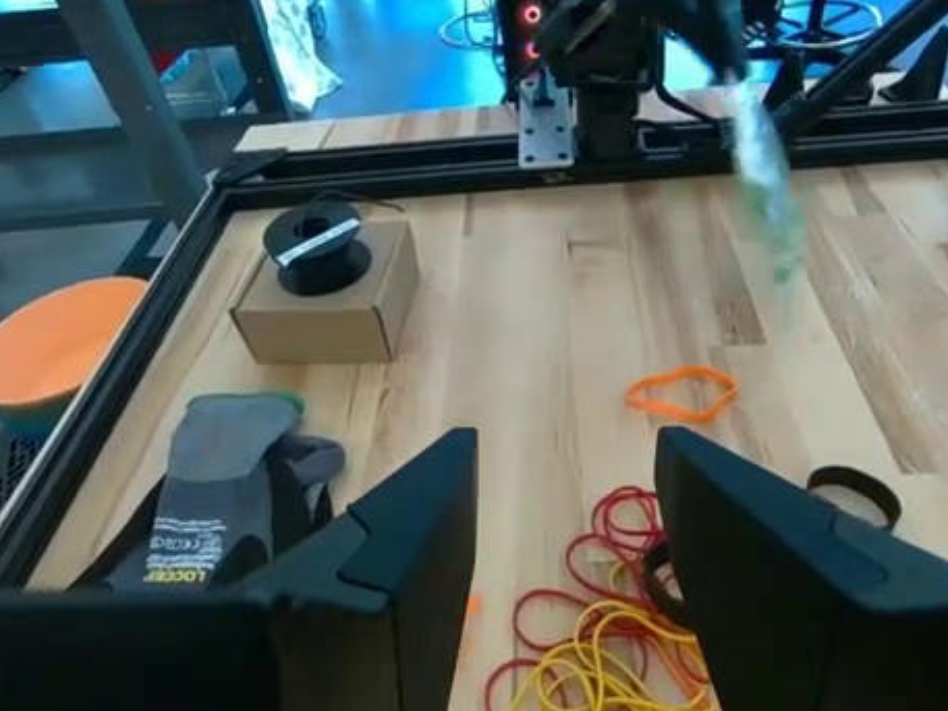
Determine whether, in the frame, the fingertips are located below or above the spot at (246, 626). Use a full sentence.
The fingertips appear above the spot at (246, 626) in the frame.

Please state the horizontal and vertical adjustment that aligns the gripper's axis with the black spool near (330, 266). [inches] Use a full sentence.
The in-plane displacement from the gripper axis to the black spool near (330, 266) amounts to 5.3in to the left and 1.9in down.

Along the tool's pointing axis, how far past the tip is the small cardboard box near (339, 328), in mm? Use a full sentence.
The forward offset of the small cardboard box near (339, 328) from the gripper's fingertips along the approach axis is 336mm.

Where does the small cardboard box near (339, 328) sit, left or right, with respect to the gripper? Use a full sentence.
To line up with the small cardboard box near (339, 328), the gripper must shift left.

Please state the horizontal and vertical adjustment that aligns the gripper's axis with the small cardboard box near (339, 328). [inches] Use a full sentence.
Aligning the claw with the small cardboard box near (339, 328) in the gripper's frame takes 5.1in to the left and 3.5in down.

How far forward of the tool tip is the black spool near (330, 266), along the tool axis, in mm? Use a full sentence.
The approach-axis offset between the TCP and the black spool near (330, 266) is 348mm.

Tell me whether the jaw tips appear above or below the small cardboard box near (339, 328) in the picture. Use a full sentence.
In the picture, the jaw tips are below the small cardboard box near (339, 328).

